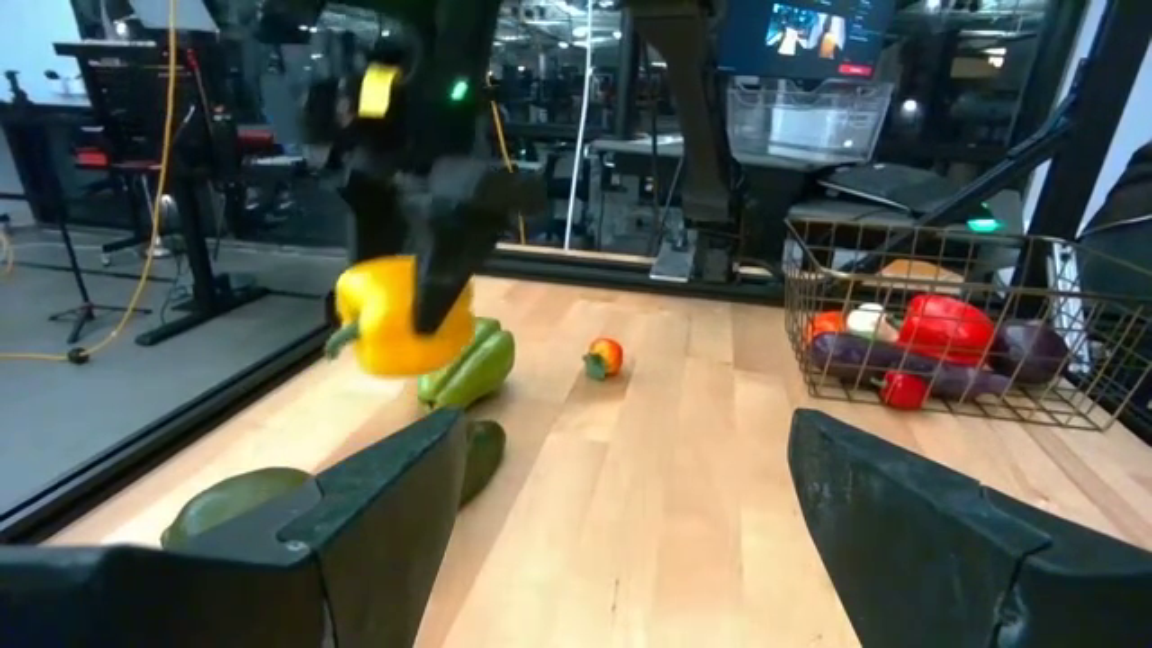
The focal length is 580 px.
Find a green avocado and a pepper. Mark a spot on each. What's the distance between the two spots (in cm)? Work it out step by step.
Green avocado: at (254, 483), depth ≈ 31.1 cm
Pepper: at (398, 351), depth ≈ 33.7 cm
Offset across the image ≈ 9.9 cm
Depth offset = 33.7 - 31.1 = 2.6 cm
Straight-line distance = sqrt(offset across the image^2 + depth offset^2) = sqrt(9.9^2 + 2.6^2) = 10.2 cm
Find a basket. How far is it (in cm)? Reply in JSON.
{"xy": [1030, 357], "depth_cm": 52.8}
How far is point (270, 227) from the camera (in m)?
3.62
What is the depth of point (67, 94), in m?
3.19
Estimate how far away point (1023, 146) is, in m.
0.63
